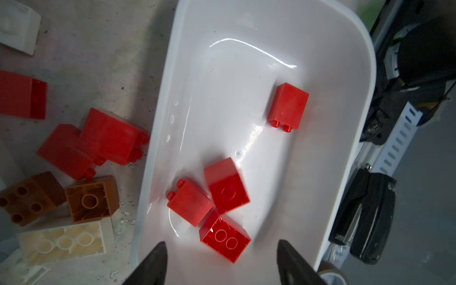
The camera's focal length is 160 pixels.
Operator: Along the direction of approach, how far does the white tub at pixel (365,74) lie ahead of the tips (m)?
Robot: 0.082
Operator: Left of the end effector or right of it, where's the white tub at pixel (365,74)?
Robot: right
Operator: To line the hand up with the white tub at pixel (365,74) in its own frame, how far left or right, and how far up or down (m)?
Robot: right: 0.117 / up: 0.083
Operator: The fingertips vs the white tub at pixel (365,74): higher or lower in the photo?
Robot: lower
